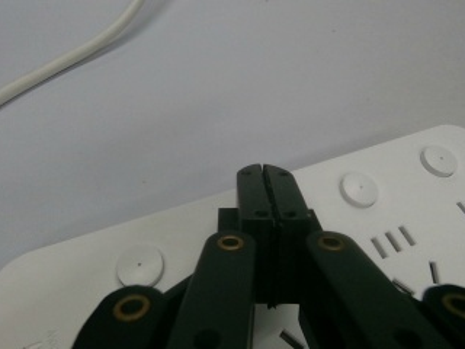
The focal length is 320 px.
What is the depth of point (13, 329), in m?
0.09
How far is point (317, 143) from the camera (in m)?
0.17
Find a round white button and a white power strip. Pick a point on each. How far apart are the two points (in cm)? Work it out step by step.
Round white button: at (359, 186), depth ≈ 12.0 cm
White power strip: at (425, 195), depth ≈ 12.3 cm
Difference in the image plane ≈ 2.7 cm
Depth difference = 12.3 - 12.0 = 0.3 cm
Total distance = √(difference in the image plane² + depth difference²) = √(2.7² + 0.3²) = 2.7 cm
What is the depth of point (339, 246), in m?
0.07
